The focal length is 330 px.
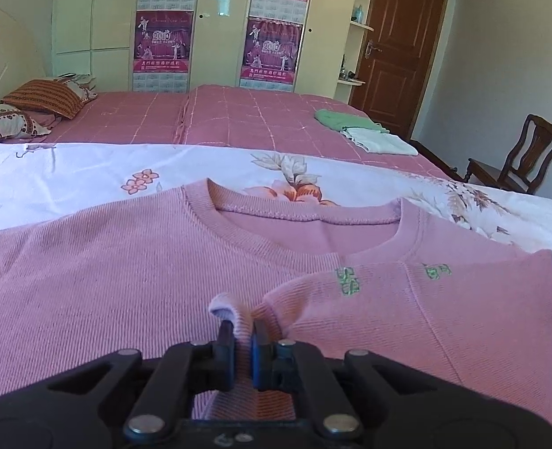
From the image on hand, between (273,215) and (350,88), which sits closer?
(273,215)

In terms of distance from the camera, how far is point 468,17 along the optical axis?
86.55 inches

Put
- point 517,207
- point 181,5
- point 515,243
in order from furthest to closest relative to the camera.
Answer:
point 181,5, point 517,207, point 515,243

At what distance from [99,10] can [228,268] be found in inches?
89.36

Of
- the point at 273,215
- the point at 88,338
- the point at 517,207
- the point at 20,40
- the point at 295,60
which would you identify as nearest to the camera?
the point at 88,338

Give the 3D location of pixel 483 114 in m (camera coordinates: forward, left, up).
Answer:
(2.308, -1.781, 0.968)

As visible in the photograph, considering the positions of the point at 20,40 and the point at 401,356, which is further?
the point at 20,40

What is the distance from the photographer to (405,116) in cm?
302.7

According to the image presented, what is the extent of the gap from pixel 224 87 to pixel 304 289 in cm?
166.3

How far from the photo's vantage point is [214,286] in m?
0.17

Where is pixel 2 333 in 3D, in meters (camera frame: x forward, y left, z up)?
(0.111, 0.129, -0.049)

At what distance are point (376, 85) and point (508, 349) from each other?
9.987 ft

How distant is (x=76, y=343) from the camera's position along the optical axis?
121 millimetres

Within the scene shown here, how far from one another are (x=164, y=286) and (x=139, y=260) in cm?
2.5

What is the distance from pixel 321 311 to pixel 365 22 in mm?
2873

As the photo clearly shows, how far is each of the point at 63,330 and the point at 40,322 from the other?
0.01 m

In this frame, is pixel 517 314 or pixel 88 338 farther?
pixel 517 314

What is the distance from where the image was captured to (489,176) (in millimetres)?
1948

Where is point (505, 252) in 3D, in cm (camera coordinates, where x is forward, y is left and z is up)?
(26.6, -22.7, -2.2)

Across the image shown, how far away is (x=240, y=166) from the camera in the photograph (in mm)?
294

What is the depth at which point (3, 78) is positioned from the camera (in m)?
1.05

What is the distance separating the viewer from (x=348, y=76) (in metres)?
2.53

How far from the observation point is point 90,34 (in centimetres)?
165.1
